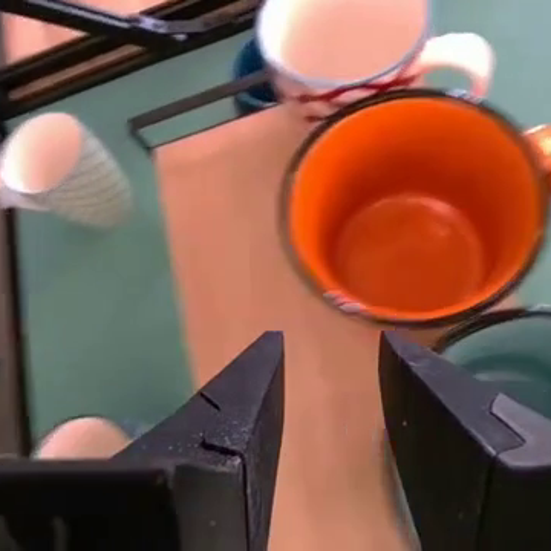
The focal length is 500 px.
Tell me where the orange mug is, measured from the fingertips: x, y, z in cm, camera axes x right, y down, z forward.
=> (5.9, -5.8, 18.3)
